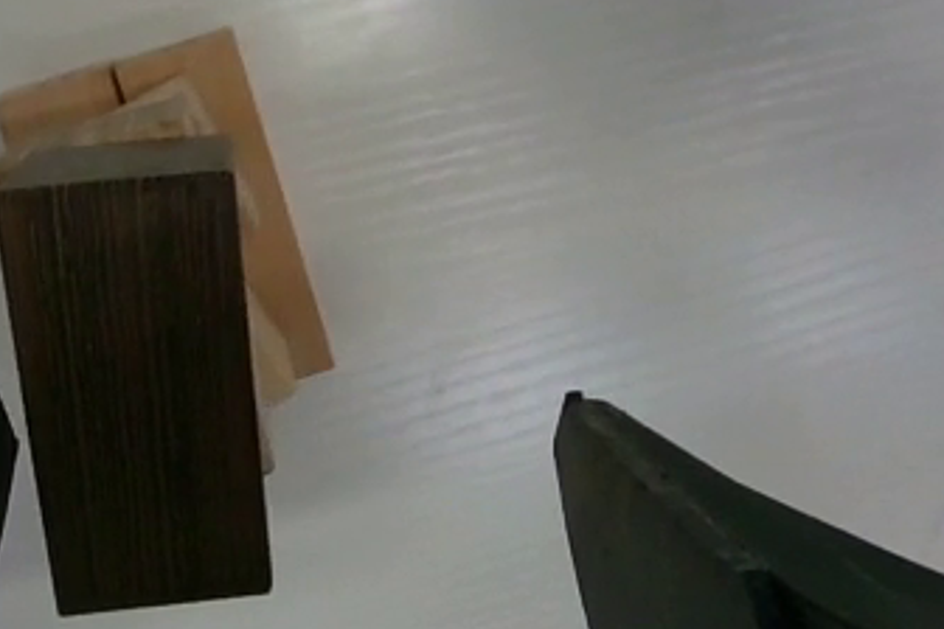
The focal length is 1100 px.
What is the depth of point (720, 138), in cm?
24.5
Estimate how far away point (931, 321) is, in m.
0.263
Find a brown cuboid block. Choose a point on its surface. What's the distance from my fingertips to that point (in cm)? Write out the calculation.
Where the fingertips would meet: pixel (278, 419), depth ≈ 14.9 cm
Brown cuboid block: pixel (122, 240), depth ≈ 13.4 cm
Ahead = object depth - fingertip depth = 13.4 - 14.9 = -1.5 cm
Right of the fingertips ≈ -1.8 cm
Down from the fingertips ≈ -2.4 cm
Distance = √(ahead² + right² + down²) = √((-1.5)² + (-1.8)² + (-2.4)²) = 3.4 cm
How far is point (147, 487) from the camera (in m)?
0.143
